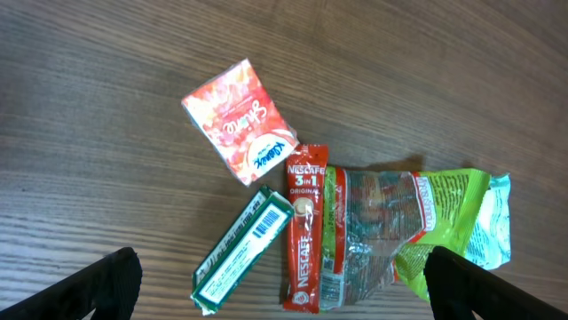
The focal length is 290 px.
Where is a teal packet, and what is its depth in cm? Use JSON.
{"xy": [267, 213], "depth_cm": 21.0}
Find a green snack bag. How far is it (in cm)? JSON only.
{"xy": [450, 190], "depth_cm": 25.8}
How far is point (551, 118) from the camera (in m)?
0.345
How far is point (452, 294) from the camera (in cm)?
8.1
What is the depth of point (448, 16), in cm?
26.9
